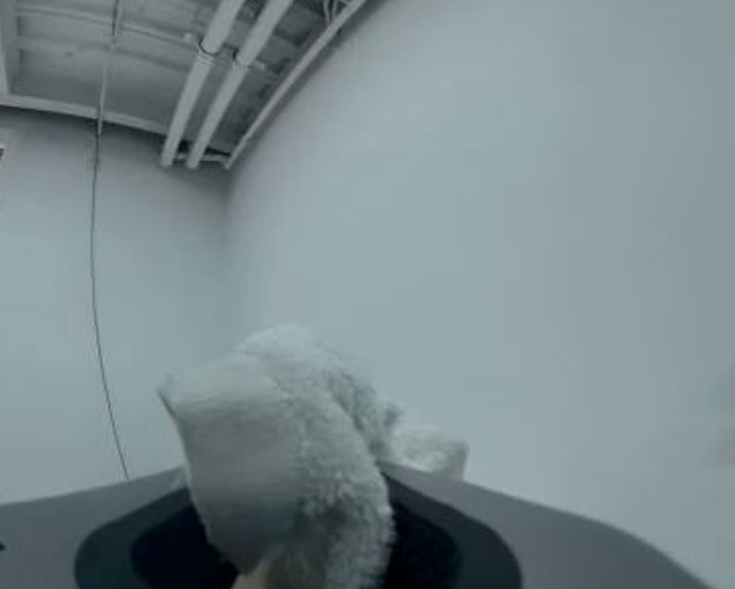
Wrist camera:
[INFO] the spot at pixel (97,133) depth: 133.9 centimeters
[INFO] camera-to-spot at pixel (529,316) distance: 60.6 centimeters
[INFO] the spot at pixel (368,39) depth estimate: 100.8 centimeters
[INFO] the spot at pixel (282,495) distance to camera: 6.6 centimeters
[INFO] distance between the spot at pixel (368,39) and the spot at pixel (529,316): 115.0 centimeters
